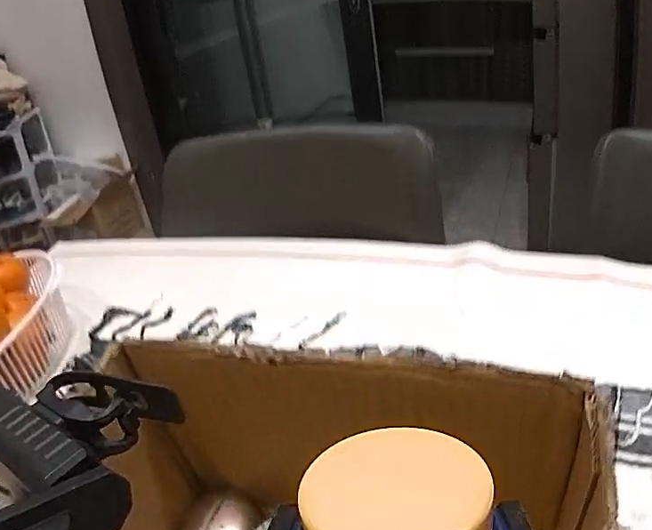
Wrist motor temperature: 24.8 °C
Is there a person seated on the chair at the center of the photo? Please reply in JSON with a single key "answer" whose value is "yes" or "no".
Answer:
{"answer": "no"}
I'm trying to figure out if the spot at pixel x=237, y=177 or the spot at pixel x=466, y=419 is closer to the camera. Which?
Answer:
spot at pixel x=466, y=419
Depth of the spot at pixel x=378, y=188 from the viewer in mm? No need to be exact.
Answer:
596
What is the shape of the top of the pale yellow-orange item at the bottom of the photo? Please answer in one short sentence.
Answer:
Its top is round.
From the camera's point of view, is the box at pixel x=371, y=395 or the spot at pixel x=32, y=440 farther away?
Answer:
box
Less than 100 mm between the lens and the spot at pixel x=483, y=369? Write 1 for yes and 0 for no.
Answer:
0
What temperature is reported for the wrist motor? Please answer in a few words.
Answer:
24.8 °C
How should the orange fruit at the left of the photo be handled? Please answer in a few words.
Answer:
Gently, to avoid bruising it.
